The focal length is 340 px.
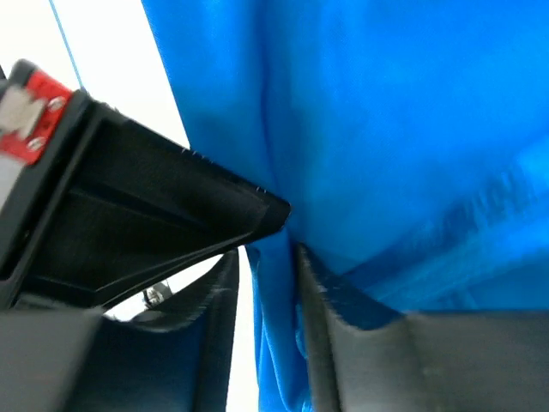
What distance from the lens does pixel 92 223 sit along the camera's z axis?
10.1cm

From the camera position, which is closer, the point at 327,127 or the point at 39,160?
the point at 39,160

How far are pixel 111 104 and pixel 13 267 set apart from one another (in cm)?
21.4

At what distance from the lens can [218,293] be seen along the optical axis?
100 millimetres

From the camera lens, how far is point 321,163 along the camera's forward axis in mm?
126

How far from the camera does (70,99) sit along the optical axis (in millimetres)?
78

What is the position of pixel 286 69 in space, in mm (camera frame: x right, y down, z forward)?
(5, -49, 119)

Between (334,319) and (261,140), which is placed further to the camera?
(261,140)

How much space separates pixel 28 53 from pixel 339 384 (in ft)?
1.406

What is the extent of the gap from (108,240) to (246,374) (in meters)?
0.205

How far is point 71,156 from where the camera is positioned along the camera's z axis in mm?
86

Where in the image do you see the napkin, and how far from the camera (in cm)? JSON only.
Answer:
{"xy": [387, 130], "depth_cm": 10.4}

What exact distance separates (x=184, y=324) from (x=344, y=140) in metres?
0.079

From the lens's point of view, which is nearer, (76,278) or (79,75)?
(76,278)

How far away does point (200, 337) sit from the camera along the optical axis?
77 millimetres

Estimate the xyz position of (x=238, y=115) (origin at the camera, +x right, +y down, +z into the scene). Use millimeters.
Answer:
(-12, -33, 120)

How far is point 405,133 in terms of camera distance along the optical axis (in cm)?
10.1

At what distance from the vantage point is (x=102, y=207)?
10.1 cm
